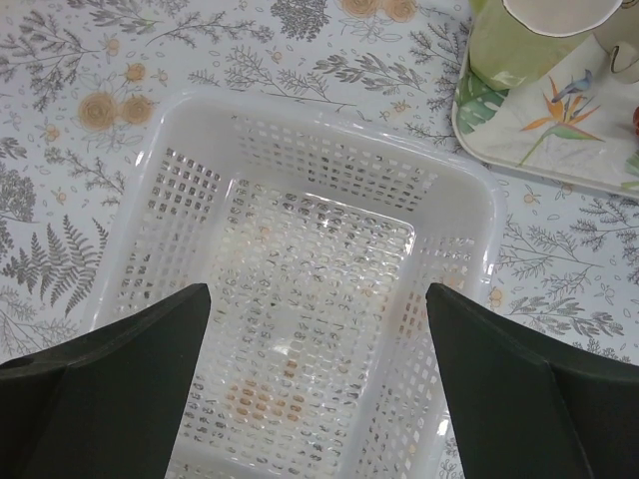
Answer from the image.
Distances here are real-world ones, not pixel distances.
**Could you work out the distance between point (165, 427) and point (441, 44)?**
about 40.1 centimetres

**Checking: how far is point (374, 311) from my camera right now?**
about 37.0 centimetres

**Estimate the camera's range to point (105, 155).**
about 39.2 centimetres

